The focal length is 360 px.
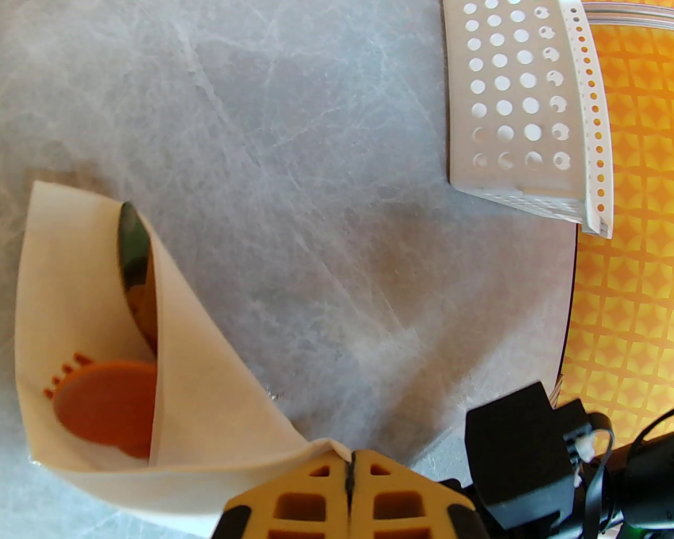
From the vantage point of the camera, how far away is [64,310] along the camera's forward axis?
0.074 meters

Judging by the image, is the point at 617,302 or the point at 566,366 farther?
the point at 566,366

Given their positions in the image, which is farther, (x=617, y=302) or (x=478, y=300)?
(x=617, y=302)

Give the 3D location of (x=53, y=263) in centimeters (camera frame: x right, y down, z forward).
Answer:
(-7.6, -0.2, 7.2)

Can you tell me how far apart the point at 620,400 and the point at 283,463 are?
72.4cm

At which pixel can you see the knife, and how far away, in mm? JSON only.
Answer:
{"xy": [132, 247], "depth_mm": 83}

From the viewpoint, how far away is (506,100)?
153 millimetres

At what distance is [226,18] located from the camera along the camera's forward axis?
96 mm

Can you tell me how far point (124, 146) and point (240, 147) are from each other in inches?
1.55

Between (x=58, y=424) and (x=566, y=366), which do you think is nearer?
(x=58, y=424)

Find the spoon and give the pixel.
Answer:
(119, 396)

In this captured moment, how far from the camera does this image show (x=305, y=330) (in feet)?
0.454

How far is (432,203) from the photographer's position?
0.185 metres

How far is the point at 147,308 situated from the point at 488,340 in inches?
9.84

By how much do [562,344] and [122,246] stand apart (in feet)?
2.038

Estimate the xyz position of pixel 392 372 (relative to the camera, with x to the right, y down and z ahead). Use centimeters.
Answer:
(2.9, 5.4, 18.1)

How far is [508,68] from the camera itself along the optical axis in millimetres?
147

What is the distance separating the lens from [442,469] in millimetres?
250

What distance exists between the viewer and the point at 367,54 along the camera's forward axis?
5.55 inches

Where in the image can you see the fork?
[66, 369]

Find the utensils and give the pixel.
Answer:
[103,417]
